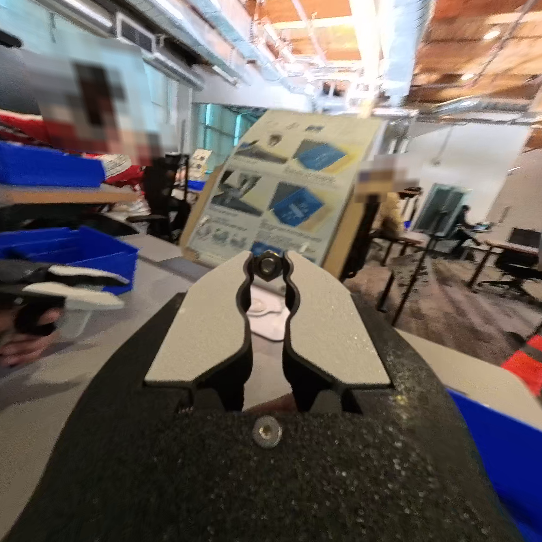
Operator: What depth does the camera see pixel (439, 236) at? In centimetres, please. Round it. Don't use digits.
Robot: One hundred fifty-two centimetres.
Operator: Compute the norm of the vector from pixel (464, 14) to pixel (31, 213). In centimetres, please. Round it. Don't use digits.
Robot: Four hundred forty-seven centimetres.
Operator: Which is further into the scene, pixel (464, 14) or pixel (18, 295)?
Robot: Pixel (464, 14).
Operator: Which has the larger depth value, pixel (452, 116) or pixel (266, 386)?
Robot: Pixel (452, 116).
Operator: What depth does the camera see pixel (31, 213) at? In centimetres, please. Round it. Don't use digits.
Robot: Sixty-eight centimetres.
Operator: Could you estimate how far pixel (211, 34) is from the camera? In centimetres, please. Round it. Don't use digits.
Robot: Three hundred seventy centimetres.
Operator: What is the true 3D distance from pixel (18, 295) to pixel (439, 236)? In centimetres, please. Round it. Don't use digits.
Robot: One hundred eighty-nine centimetres.
